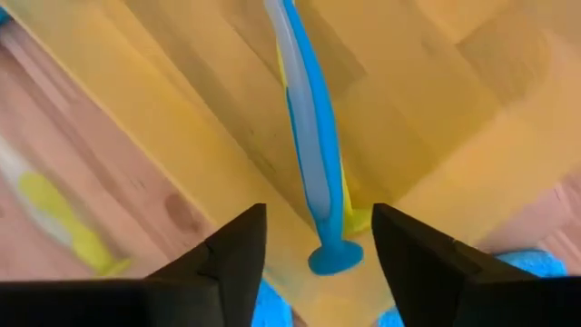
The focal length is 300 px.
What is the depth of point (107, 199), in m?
0.210
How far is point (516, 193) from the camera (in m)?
0.166
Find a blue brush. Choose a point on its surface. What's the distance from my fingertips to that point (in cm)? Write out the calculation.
Where the fingertips would meet: at (325, 212), depth ≈ 10.9 cm
Blue brush: at (312, 155), depth ≈ 12.9 cm
Ahead = object depth - fingertip depth = 12.9 - 10.9 = 2.0 cm
Right of the fingertips ≈ -0.3 cm
Down from the fingertips ≈ -2.1 cm
Total distance = √(ahead² + right² + down²) = √(2.0² + (-0.3)² + (-2.1)²) = 2.9 cm
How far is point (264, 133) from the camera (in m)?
0.183
